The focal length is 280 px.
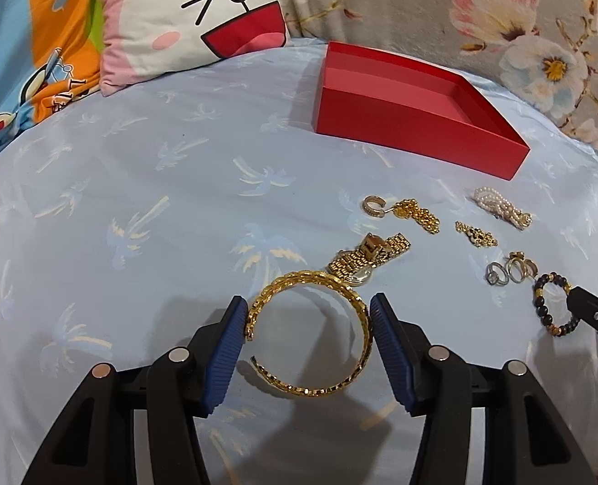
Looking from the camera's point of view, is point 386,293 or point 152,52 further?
point 152,52

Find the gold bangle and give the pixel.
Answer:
(311,341)

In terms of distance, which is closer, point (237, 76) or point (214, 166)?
point (214, 166)

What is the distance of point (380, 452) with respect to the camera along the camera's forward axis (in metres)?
0.096

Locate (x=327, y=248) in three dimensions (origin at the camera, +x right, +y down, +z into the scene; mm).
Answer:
(17, 4, 166)

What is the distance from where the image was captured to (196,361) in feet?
0.240

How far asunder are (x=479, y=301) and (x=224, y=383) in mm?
156

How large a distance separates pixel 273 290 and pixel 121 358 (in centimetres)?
8.6

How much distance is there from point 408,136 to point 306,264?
0.573 feet

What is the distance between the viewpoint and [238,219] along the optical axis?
0.567ft

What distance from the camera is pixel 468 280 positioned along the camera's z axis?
160 millimetres

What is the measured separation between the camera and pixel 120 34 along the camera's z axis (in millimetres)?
263

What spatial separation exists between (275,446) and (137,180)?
197mm

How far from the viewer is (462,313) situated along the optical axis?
145 millimetres

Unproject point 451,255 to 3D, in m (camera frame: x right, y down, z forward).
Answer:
(0.105, 0.010, 0.173)

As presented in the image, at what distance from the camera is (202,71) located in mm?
357

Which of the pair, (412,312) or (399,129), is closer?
(412,312)

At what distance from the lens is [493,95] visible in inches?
15.25

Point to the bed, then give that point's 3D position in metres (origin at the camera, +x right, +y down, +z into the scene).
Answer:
(125, 214), at (-0.119, -0.018, 0.165)
